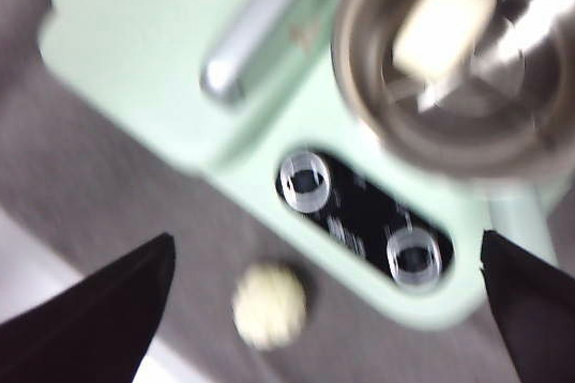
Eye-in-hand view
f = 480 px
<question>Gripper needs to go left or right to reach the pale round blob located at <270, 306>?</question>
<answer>left</answer>
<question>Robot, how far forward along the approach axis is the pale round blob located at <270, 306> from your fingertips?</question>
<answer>7.1 inches</answer>
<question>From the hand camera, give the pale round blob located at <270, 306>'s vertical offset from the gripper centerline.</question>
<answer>down: 6.9 inches</answer>
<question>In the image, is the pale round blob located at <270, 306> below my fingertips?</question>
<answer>yes</answer>
